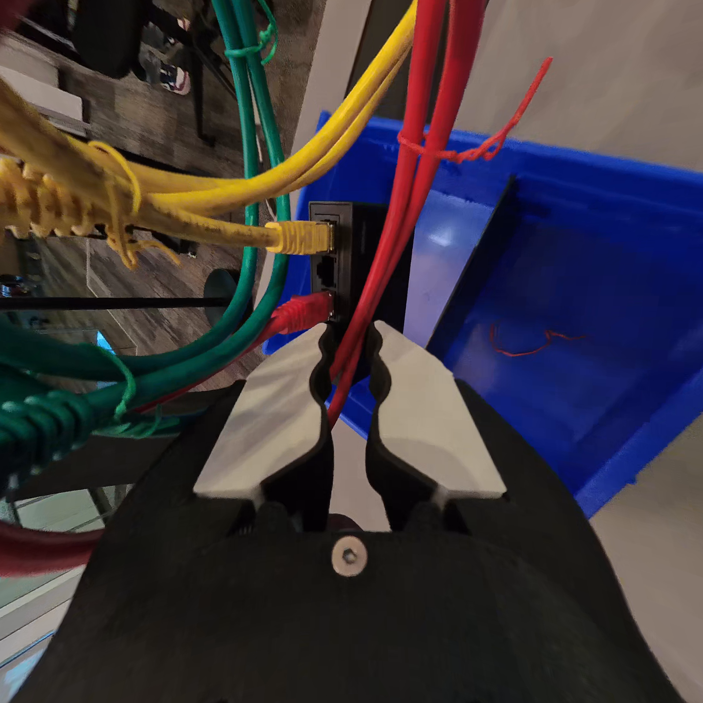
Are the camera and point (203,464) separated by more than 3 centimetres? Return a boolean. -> True
